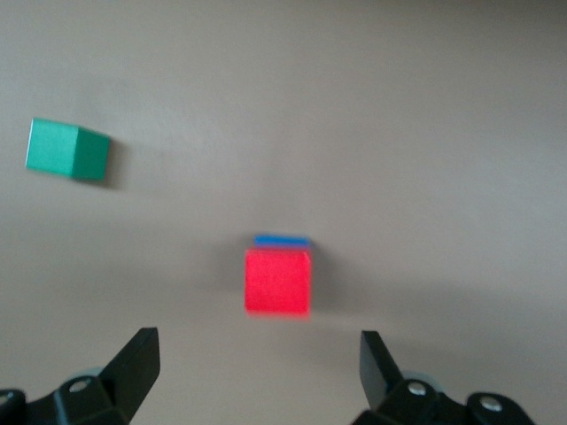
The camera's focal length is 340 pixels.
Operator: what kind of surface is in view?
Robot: plain grey, smooth surface
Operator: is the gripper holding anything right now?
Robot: No, the fingers are open and not touching anything.
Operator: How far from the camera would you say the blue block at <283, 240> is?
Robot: 34 cm
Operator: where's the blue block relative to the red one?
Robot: It's mostly hidden by the red block, which looks to be stacked on top of it.
